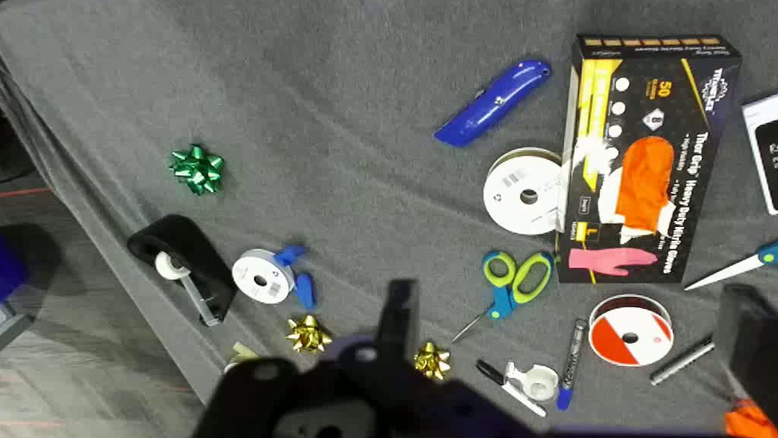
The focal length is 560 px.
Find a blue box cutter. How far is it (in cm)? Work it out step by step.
Location: (492, 105)
Endpoints: (446, 144), (542, 60)
Size in the image = sqrt((542 - 446)^2 + (144 - 60)^2) = 128 px
Actual size: about 13.5 cm
Distance = focal length * actual size / size in the image = 560 * 13.5 / 128 = 59.1 cm
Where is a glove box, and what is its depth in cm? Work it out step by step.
Location: (644, 157)
Endpoints: (636, 282), (657, 36)
Size in the image = sqrt((657 - 636)^2 + (282 - 36)^2) = 247 px
Actual size: about 24.8 cm
Distance = focal length * actual size / size in the image = 560 * 24.8 / 247 = 56.2 cm
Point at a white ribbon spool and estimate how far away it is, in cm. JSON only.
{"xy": [514, 210], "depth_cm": 63.2}
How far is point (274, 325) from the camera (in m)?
0.86
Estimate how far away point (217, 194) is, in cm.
73.1
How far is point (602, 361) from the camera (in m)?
0.77
